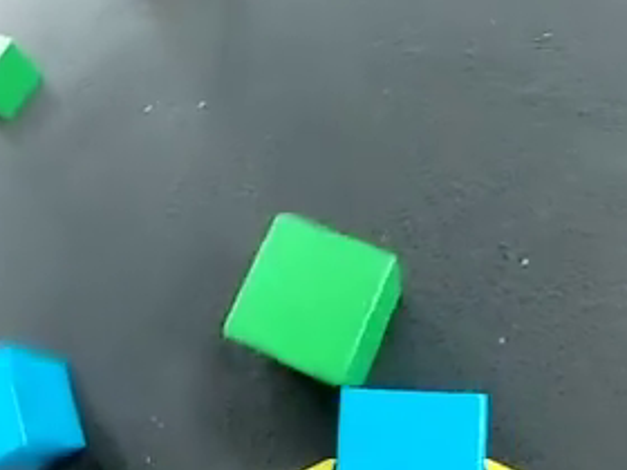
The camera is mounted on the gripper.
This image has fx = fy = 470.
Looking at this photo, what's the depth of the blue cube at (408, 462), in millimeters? 83 millimeters
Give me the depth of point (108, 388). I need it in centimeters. 13.7 centimeters
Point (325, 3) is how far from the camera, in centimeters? 17.9 centimeters
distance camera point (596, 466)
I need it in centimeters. 9.7 centimeters
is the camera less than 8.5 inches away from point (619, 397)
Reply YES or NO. YES
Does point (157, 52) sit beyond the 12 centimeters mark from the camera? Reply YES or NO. YES
